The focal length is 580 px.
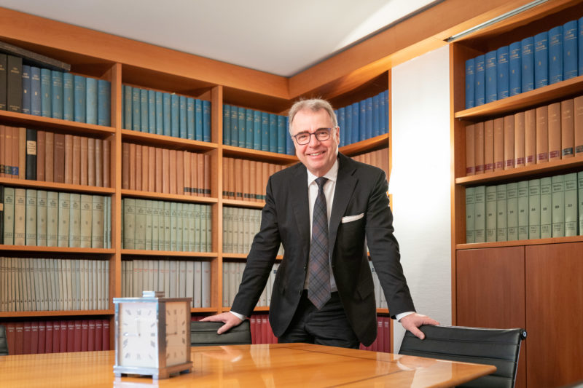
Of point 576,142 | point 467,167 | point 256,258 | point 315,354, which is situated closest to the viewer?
point 315,354

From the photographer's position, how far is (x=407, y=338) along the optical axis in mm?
1717

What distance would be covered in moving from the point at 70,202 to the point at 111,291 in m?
0.60

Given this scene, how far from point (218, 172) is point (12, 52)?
1.45 metres

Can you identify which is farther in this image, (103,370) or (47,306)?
(47,306)

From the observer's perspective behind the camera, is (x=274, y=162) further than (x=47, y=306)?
Yes

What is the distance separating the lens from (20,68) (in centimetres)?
334

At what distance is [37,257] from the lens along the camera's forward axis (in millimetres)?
3514

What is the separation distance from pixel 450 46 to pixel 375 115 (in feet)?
2.41

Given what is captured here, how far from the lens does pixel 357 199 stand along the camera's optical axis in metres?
2.17

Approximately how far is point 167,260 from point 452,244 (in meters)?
1.82

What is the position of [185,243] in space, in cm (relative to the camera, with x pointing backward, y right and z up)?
(-385, -70, -33)

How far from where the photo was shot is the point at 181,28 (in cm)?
355

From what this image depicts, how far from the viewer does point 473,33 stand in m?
3.21

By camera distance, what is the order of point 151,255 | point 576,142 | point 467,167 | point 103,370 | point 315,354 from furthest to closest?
point 151,255, point 467,167, point 576,142, point 315,354, point 103,370

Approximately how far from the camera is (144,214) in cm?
373

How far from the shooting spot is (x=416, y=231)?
11.4 feet

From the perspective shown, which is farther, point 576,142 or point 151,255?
point 151,255

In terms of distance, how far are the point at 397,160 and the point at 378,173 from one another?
4.80ft

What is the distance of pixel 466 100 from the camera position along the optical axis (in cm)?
329

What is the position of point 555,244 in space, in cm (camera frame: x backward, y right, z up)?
(-269, 122, -24)

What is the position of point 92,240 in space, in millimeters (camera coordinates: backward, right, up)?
(-3504, -1202, -281)

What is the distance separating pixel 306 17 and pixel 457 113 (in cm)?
104
